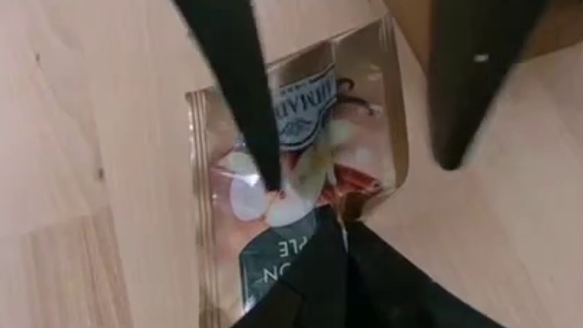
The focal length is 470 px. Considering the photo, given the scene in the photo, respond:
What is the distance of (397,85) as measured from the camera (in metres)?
0.118

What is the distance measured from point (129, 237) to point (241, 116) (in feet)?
0.346

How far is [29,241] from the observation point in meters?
0.178

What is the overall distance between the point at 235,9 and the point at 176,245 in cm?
11.4

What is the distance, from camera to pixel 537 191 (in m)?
0.182

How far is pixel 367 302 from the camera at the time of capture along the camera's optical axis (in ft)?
0.255

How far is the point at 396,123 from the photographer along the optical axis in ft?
0.372

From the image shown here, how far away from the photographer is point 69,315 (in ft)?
0.546

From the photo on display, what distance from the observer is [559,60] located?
207 millimetres

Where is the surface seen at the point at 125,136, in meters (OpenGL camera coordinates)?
(-0.069, 0.011, -0.196)

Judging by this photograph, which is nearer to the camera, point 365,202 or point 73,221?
point 365,202

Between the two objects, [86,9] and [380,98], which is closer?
[380,98]

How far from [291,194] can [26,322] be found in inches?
4.60

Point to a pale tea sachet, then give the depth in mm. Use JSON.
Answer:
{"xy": [302, 143], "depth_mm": 120}

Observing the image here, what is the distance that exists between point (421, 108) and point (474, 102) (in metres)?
0.097

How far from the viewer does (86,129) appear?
0.650 ft

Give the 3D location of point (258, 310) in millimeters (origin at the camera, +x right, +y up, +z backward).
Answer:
(-4, -20, -64)

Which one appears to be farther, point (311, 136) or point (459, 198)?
point (459, 198)
